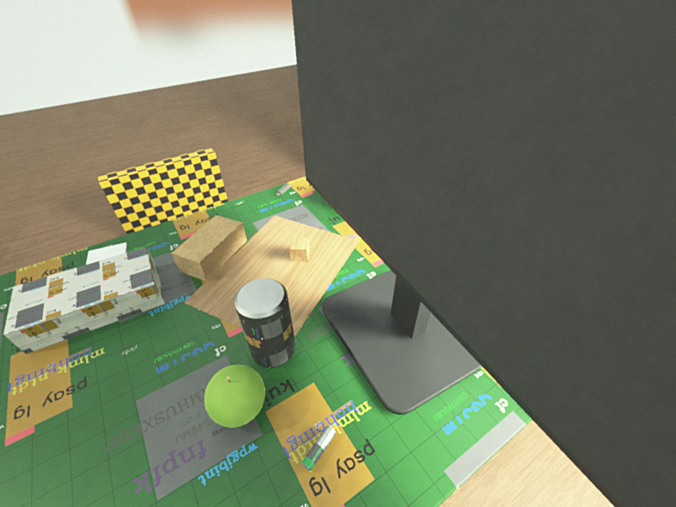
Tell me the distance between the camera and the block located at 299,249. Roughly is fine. The camera is 63 cm from the block located at 299,249.
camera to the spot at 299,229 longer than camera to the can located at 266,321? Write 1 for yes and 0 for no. 1
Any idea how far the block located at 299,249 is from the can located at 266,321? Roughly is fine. roughly 23 cm
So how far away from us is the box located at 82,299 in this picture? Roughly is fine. Depth: 52 cm.
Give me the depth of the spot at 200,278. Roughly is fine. Close to 62 cm.
